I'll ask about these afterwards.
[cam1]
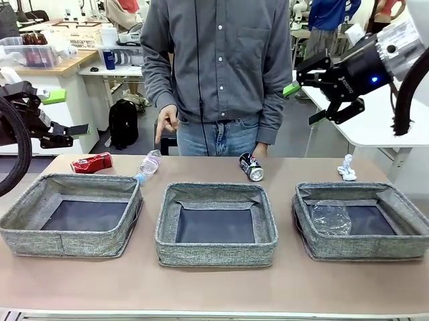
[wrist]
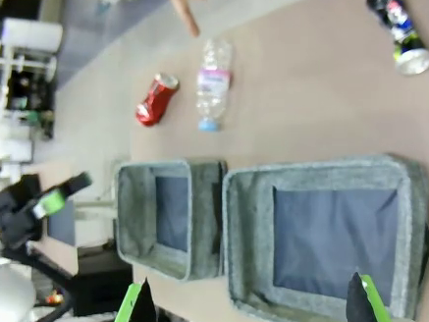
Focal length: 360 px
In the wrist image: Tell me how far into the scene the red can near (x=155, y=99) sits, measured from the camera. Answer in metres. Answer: 0.79 m
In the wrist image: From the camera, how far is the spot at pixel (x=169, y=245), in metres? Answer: 0.80 m
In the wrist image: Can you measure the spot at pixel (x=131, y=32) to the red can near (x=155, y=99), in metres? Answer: 2.66 m
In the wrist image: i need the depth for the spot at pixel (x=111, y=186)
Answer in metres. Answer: 3.20 m
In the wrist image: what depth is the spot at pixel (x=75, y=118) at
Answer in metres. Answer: 4.09 m
